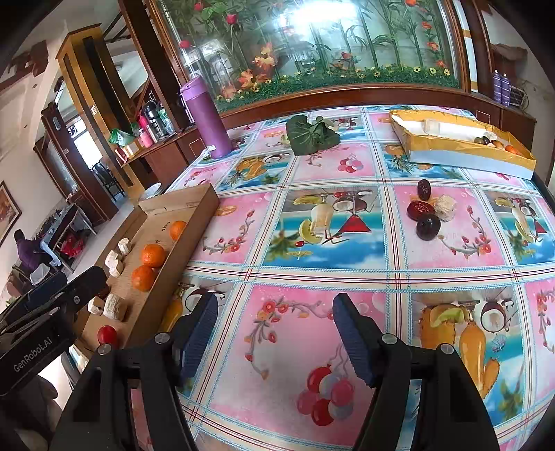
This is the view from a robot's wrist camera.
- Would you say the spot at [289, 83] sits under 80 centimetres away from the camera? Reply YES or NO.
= NO
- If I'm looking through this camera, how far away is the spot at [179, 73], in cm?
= 102.1
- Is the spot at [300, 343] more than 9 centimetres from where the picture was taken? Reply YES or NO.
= YES
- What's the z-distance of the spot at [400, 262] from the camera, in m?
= 0.170
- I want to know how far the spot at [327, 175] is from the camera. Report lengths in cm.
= 29.6
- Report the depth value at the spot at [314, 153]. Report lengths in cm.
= 36.3
